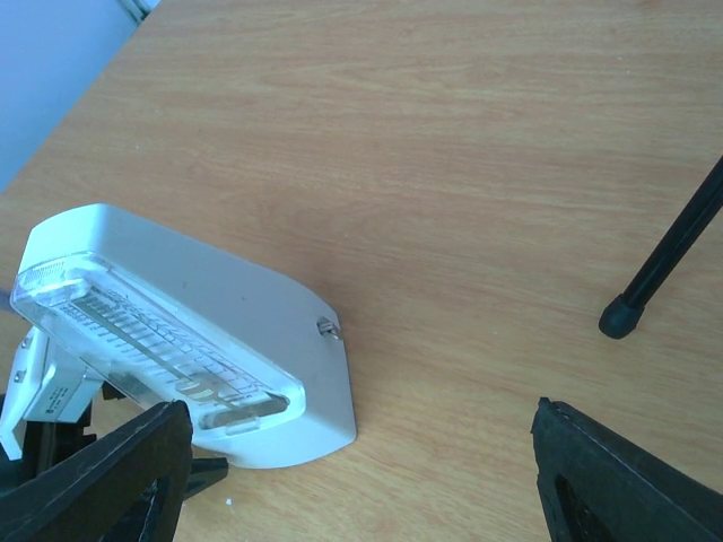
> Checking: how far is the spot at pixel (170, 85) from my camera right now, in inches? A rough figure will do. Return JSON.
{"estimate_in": 23}
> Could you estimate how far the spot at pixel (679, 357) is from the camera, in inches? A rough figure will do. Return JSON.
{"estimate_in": 10}
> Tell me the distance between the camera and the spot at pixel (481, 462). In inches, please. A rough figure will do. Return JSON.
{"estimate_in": 10}
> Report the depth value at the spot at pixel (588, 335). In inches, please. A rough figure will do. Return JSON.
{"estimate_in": 11}
